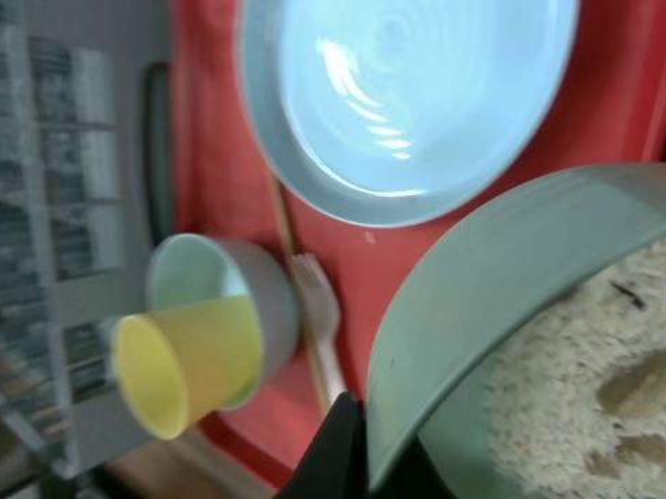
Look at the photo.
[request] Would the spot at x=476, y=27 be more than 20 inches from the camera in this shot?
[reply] No.
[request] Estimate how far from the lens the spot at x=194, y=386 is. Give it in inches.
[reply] 10.1
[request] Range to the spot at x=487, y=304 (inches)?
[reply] 2.6
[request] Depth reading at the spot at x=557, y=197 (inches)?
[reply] 3.1
